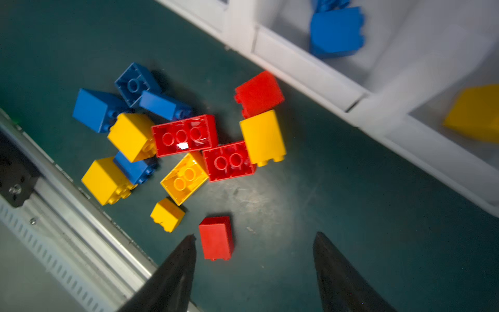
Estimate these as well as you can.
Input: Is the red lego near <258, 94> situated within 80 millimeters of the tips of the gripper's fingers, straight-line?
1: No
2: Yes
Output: 1
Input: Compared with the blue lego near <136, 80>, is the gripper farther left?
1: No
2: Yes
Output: 1
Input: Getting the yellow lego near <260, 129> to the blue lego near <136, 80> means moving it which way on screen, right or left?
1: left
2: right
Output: 1
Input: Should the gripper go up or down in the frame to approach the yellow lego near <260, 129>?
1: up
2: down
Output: 1
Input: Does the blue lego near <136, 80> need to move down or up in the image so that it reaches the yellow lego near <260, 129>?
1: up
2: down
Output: 2
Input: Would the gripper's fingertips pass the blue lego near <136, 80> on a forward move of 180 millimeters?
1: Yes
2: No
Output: 1
